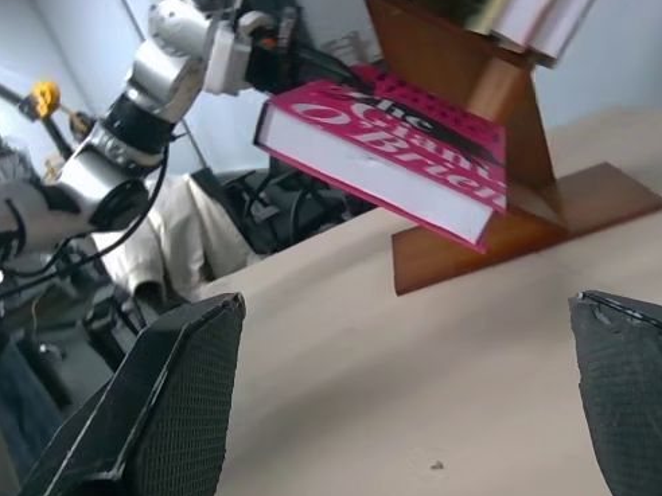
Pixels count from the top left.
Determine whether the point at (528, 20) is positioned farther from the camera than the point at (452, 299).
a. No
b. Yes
a
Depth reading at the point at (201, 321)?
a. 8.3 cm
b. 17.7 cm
a
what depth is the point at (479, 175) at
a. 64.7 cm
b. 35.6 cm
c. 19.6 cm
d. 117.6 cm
b
